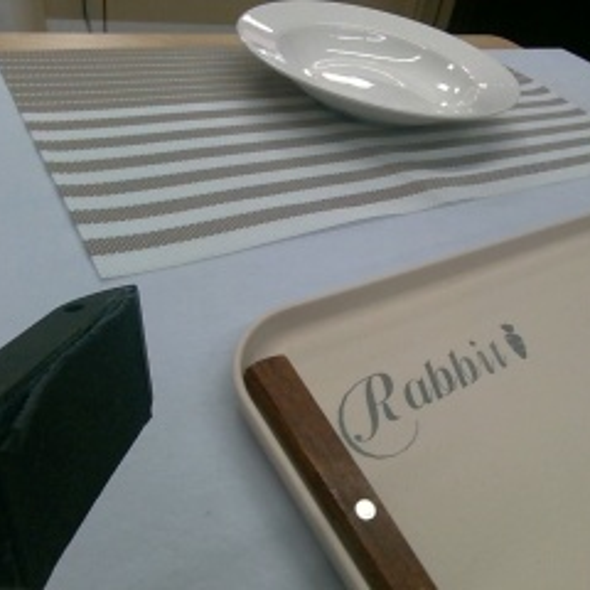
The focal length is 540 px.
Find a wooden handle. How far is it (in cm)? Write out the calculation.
Pixel: (338, 485)
Opposite edges: (314, 494), (355, 468)
Size in the image = sqrt((355 - 314)**2 + (494 - 468)**2) = 49 px
Physical size ~ 1.4 cm
Depth = focal length * physical size / size in the image = 540 * 1.4 / 49 = 15.4 cm
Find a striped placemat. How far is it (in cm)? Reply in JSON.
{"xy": [207, 165], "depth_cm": 29.5}
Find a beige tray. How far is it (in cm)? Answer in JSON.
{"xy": [551, 485], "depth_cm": 18.7}
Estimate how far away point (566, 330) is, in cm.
25.1
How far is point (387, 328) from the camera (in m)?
0.225
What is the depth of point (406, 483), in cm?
17.5
